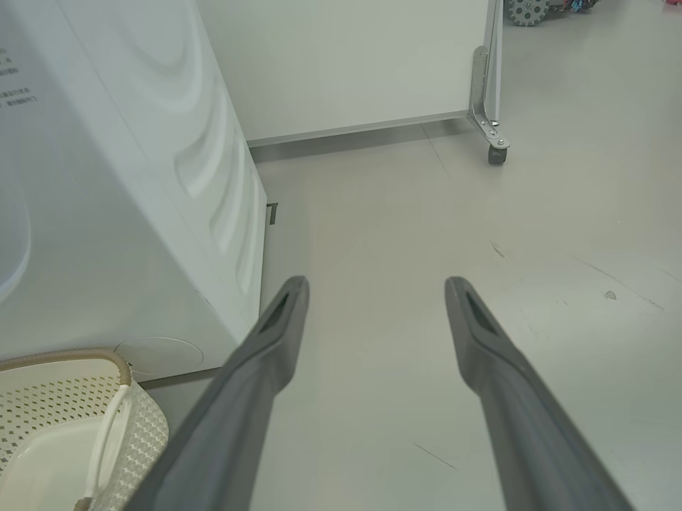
(1) Is it more than 740 millimeters from the camera to point (44, 279)? True or false?
Solution: false
(2) Is it more than 300 millimeters from the camera to point (180, 85)? True or false?
Solution: true
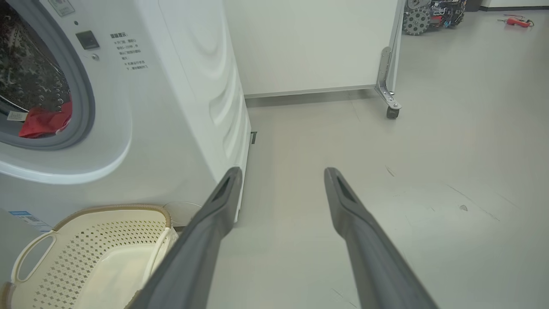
(3) Is it more than 1400 millimeters from the camera to point (46, 223)? True or false?
Solution: false
(4) Is it more than 300 millimeters from the camera to point (125, 221)? True or false?
Solution: true
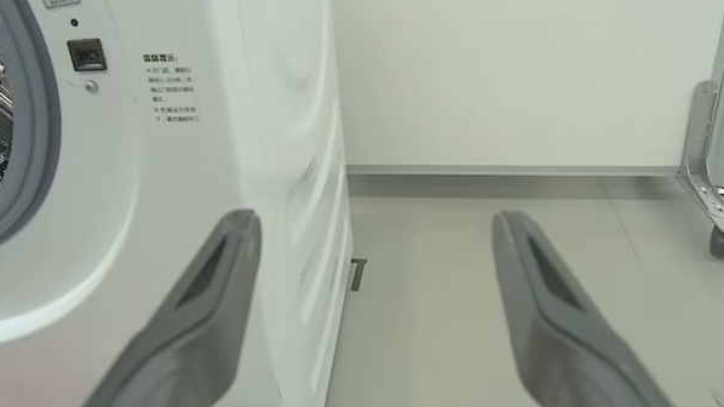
(5) Is it more than 430 millimeters from the camera to point (411, 113)? True or false?
Solution: true
(6) Is it more than 800 millimeters from the camera to point (73, 137)? True or false?
Solution: false
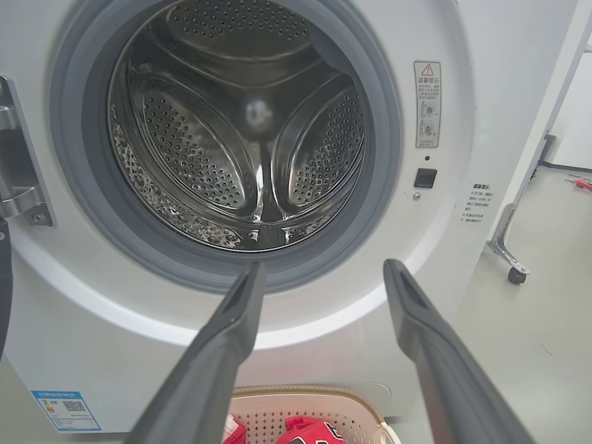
(7) Is it more than 130 millimeters from the camera to point (364, 23)? True or false?
Solution: true
(8) Is it more than 490 millimeters from the camera to point (79, 116)? True or false?
Solution: false
